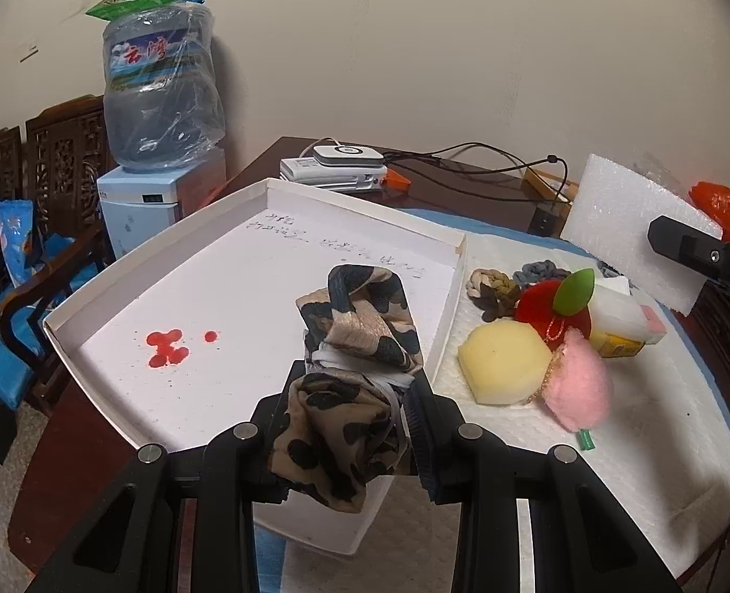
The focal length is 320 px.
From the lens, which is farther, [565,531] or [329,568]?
[329,568]

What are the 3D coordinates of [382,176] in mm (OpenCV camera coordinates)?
(26, -179, 462)

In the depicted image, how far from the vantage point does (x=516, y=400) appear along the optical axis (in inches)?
7.88

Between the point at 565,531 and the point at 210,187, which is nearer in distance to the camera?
the point at 565,531

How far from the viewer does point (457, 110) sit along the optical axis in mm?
674

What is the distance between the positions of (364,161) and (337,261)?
0.653 feet

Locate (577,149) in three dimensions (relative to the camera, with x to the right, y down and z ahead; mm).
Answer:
(591, -404, 685)

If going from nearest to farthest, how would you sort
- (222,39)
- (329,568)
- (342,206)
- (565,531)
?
(565,531), (329,568), (342,206), (222,39)

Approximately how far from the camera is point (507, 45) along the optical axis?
0.545m

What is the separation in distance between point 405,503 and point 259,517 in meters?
0.079

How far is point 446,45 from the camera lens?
571 mm

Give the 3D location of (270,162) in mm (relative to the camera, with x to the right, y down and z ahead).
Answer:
(-171, -246, 539)

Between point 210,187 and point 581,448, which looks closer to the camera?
point 581,448

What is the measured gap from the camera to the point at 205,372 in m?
0.196

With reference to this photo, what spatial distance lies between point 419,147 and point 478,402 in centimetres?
69.9

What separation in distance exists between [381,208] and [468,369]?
0.667 ft

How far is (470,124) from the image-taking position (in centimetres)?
69.3

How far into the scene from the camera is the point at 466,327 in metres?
0.272

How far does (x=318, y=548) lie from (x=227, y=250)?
0.276 metres

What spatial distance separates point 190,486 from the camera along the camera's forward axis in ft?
0.198

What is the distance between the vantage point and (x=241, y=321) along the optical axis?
0.778 ft

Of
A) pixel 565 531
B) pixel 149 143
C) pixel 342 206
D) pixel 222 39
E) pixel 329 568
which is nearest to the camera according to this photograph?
pixel 565 531

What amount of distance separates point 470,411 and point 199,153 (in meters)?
0.688
